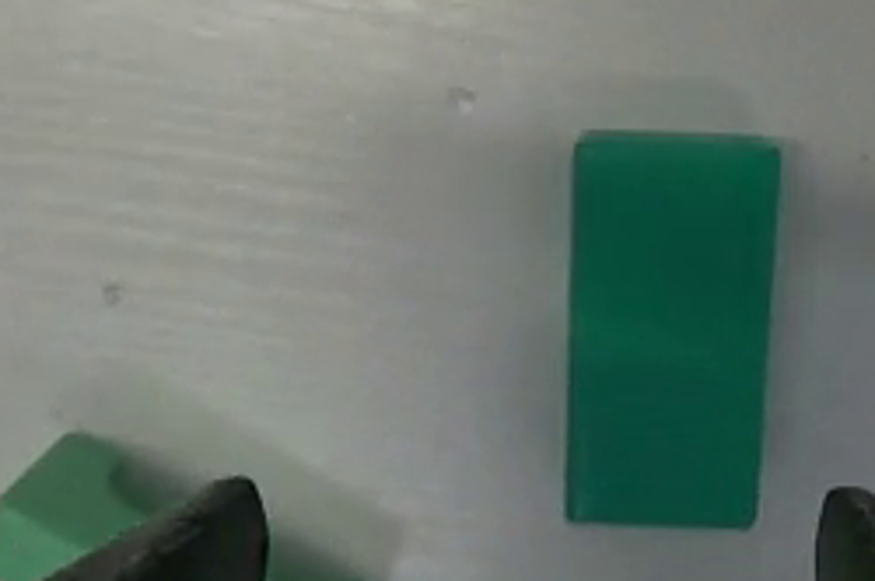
> choose left or right: which way must the green rectangular wooden block at (677, 211) move to be horizontally centred in the image?
A: right B: left
B
> In the wrist camera image, does the long green block at (78, 495) need to be moved right or left to be at the green rectangular wooden block at (677, 211)?
A: left B: right
B
> Is the green rectangular wooden block at (677, 211) too wide for the jaws at an opening of 7 centimeters?
A: No B: Yes
A
> in the photo, does the green rectangular wooden block at (677, 211) have to go down or up to get to the long green block at (78, 495)?
A: down B: up
A
